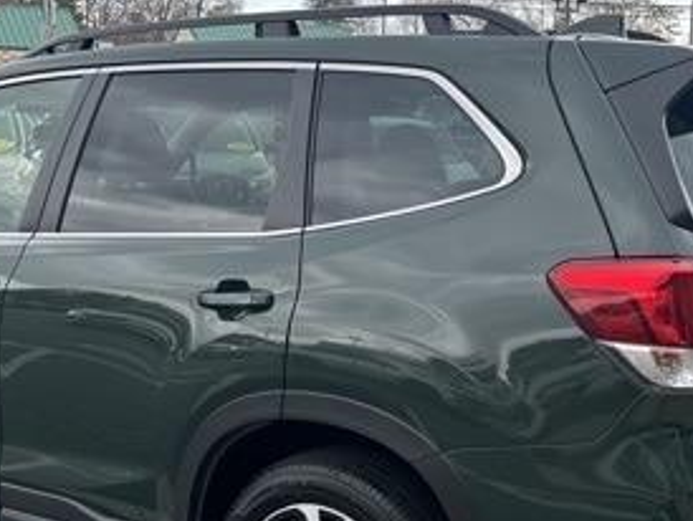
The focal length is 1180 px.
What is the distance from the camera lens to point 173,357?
10.1 feet

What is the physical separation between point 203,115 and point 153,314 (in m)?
0.59

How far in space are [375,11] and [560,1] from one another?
48.9 meters

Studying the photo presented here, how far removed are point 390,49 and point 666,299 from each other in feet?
3.20

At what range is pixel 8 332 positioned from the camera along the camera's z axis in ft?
11.3

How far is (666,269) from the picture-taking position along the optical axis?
8.18 feet

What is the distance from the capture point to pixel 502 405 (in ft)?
8.49

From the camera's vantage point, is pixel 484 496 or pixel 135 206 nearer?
pixel 484 496

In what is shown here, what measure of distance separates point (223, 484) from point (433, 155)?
42.0 inches

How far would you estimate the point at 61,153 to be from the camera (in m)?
3.54

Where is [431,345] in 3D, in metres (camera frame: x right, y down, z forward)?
(0.19, 0.19, 2.66)

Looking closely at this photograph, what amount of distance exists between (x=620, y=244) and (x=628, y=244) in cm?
2

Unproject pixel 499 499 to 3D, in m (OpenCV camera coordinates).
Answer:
(0.34, 0.53, 2.62)

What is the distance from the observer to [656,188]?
8.50 feet

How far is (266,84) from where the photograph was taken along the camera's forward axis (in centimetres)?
320

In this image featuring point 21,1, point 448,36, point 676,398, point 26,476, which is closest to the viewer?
point 676,398

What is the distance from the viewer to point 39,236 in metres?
3.46

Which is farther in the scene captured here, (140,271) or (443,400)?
(140,271)

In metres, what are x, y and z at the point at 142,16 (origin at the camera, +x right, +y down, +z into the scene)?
(-10.15, -12.13, 59.03)

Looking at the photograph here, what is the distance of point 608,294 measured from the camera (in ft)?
8.23

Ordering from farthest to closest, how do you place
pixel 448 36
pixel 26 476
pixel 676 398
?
pixel 26 476 > pixel 448 36 > pixel 676 398

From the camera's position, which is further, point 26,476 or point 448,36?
point 26,476

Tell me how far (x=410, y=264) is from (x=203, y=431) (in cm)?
74
